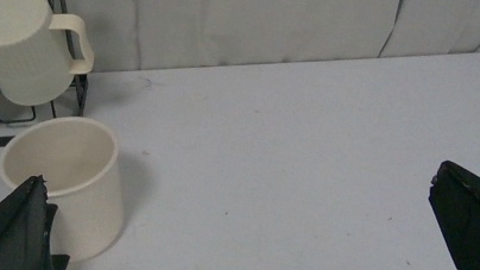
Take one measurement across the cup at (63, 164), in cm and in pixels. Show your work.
Real size ~ 11.8 cm
Endpoints: (36, 124), (113, 238)
Size in the image = sqrt((113 - 36)**2 + (238 - 124)**2) = 138 px
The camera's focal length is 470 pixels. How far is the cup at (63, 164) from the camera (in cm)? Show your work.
Depth = focal length * real size / size in the image = 470 * 11.8 / 138 = 40.2 cm
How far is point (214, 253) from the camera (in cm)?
39.8
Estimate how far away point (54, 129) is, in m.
0.42
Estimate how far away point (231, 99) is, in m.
0.60
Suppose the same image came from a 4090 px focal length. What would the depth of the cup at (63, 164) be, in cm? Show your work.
Depth = focal length * real size / size in the image = 4090 * 11.8 / 138 = 349.7 cm
